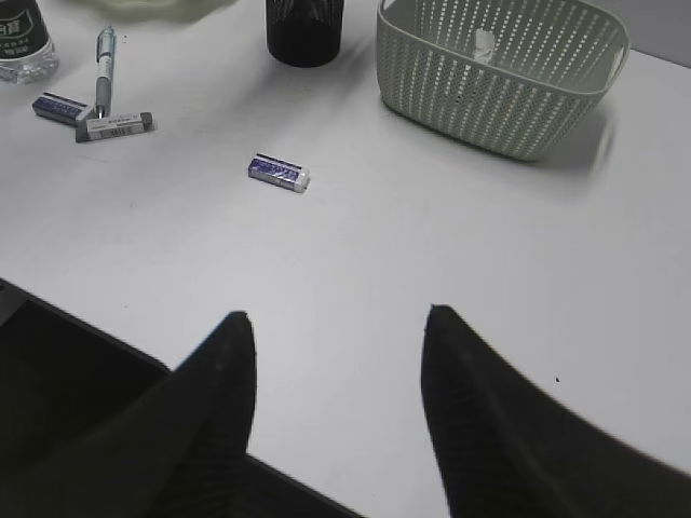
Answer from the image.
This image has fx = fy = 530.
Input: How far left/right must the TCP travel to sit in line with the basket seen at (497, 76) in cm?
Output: Right 12.6 cm.
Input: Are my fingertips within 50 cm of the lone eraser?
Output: Yep.
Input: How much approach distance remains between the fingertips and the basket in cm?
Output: ~32.4 cm.
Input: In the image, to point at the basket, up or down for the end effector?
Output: Up.
